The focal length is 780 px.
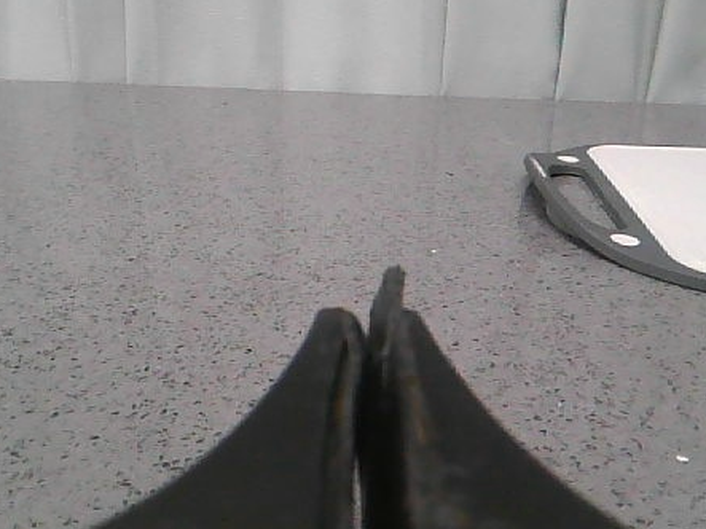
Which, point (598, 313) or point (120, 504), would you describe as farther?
point (598, 313)

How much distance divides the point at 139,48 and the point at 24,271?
43.0 centimetres

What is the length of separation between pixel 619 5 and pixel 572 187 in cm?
30.9

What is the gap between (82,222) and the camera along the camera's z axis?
447 mm

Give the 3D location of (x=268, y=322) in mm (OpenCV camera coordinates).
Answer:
(-37, 25, 347)

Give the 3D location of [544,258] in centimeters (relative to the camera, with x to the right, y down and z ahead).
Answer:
(10.2, -0.3, 41.5)

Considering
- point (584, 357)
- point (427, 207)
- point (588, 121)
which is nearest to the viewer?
point (584, 357)

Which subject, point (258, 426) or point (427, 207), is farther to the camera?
point (427, 207)

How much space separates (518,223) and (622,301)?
0.103m

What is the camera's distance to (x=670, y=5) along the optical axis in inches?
28.80

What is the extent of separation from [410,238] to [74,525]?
0.807 ft

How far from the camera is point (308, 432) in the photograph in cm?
8.4

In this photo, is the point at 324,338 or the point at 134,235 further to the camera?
the point at 134,235

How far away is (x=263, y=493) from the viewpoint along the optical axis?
71 millimetres

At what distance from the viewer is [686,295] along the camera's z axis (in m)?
0.379

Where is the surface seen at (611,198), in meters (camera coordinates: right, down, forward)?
(0.163, -0.042, 0.488)

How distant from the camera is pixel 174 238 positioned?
0.431 m

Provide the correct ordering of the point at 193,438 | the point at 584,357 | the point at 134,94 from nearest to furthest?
the point at 193,438 → the point at 584,357 → the point at 134,94

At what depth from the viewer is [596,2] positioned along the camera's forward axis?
730 millimetres

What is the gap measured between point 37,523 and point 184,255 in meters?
0.189

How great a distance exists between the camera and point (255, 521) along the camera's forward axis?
66 mm

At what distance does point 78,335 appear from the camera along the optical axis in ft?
1.097

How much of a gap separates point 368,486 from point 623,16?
736 mm
